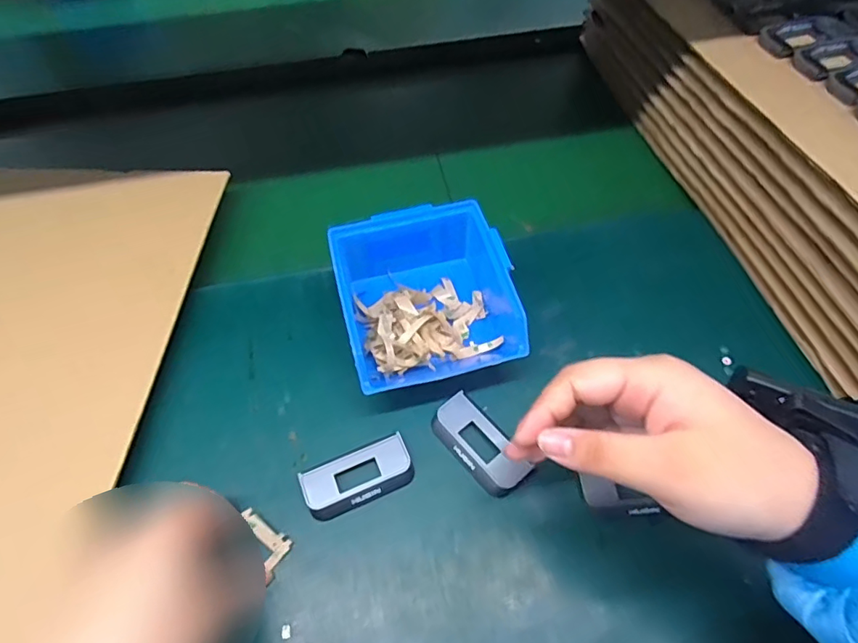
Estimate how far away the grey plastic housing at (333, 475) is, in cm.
35.7
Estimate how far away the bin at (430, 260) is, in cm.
40.6
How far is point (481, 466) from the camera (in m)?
0.362
